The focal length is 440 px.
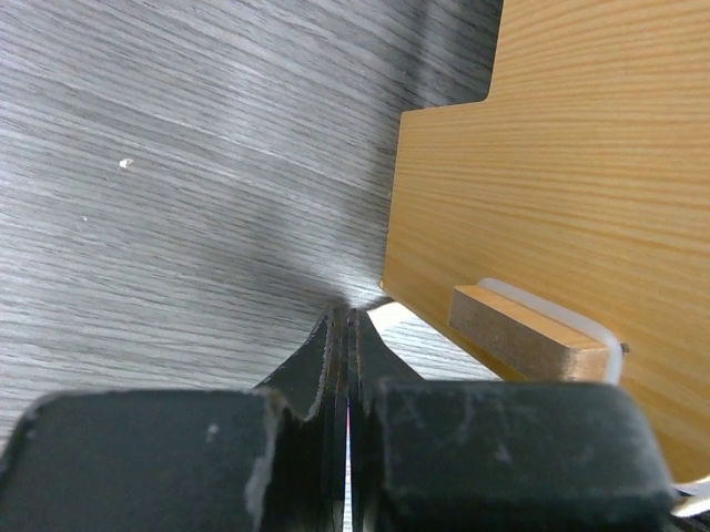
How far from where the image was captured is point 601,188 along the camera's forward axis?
7.3 cm

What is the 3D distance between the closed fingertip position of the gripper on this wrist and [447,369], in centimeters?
5.5

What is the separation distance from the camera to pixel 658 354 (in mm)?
64

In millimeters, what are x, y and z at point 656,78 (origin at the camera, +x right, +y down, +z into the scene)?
(45, -29, 65)

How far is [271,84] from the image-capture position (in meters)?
0.127

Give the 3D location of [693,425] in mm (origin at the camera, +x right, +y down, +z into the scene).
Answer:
(47, 22, 60)

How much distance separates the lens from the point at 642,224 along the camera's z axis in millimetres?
67

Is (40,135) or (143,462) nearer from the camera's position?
(143,462)

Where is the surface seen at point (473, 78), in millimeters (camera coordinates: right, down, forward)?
(40, -66, 149)

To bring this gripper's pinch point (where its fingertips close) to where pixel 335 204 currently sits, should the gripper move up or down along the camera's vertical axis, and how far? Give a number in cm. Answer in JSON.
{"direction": "up", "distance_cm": 3.9}

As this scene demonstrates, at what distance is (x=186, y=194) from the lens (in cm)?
12.6

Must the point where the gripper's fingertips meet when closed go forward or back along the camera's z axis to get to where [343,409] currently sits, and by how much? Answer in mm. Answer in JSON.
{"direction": "back", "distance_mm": 62}

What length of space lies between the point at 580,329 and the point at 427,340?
0.325 ft

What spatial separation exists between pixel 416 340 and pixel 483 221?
7.7 centimetres

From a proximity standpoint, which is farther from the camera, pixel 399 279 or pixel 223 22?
pixel 399 279

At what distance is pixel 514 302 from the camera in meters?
0.088

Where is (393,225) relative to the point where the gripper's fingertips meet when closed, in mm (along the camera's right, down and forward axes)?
(16, -33, -2)

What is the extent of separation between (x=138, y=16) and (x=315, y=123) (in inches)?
2.10

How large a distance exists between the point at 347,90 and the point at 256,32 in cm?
3.1

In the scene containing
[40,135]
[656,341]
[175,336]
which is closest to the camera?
[656,341]

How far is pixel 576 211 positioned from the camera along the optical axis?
0.078 m

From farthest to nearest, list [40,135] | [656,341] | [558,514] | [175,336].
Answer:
[175,336] > [40,135] > [656,341] > [558,514]

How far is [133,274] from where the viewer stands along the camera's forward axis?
4.95 inches

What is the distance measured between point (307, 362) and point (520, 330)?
0.046 m

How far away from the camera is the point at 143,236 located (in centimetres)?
12.4

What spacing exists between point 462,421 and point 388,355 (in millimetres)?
70

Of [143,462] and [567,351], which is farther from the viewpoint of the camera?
[567,351]
